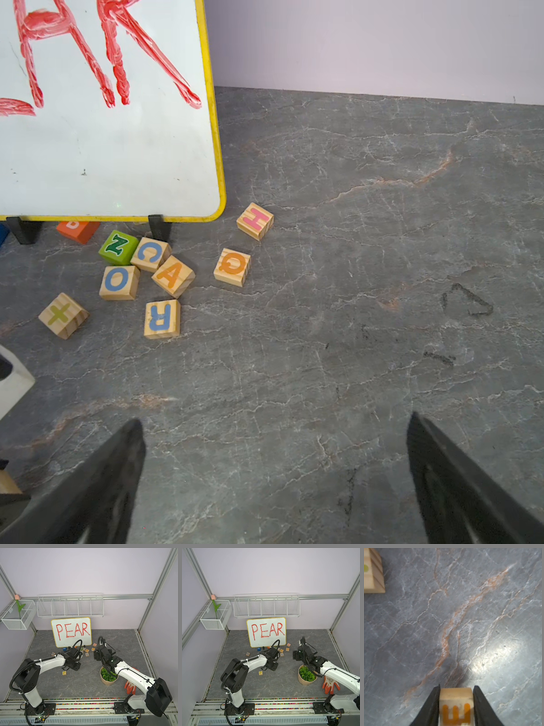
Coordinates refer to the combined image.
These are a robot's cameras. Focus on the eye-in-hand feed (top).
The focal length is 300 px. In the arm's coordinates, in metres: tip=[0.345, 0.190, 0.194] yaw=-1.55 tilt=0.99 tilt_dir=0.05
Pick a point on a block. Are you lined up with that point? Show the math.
Block: pixel (173, 276)
Going straight down, the gripper lands at: (282, 448)
Gap right in the image ≈ -0.110 m
Gap up in the image ≈ 0.140 m
Image right, in the arm's axes = (cos(yaw), sin(yaw)) = (cos(-1.55), sin(-1.55)) = (0.021, -1.000)
Image up, in the arm's axes = (-sin(yaw), cos(yaw)) = (1.000, 0.021)
Move = gap right × image right + gap up × image up = -0.110 × (0.021, -1.000) + 0.140 × (1.000, 0.021) = (0.138, 0.113) m
Goal = tip + move = (0.345, 0.190) + (0.138, 0.113) = (0.483, 0.303) m
Distance to move = √(0.138² + 0.113²) = 0.178 m
Lined up (within 0.02 m)? 0.178 ≥ 0.02, so no
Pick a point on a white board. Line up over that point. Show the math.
White board: pixel (48, 155)
Going straight down, the gripper lands at: (282, 448)
Gap right in the image ≈ -0.223 m
Gap up in the image ≈ 0.226 m
Image right, in the arm's axes = (cos(yaw), sin(yaw)) = (cos(-1.55), sin(-1.55)) = (0.021, -1.000)
Image up, in the arm's axes = (-sin(yaw), cos(yaw)) = (1.000, 0.021)
Move = gap right × image right + gap up × image up = -0.223 × (0.021, -1.000) + 0.226 × (1.000, 0.021) = (0.221, 0.228) m
Goal = tip + move = (0.345, 0.190) + (0.221, 0.228) = (0.566, 0.418) m
Distance to move = √(0.221² + 0.228²) = 0.318 m
Lined up before moving (within 0.02 m)? 0.318 ≥ 0.02, so no
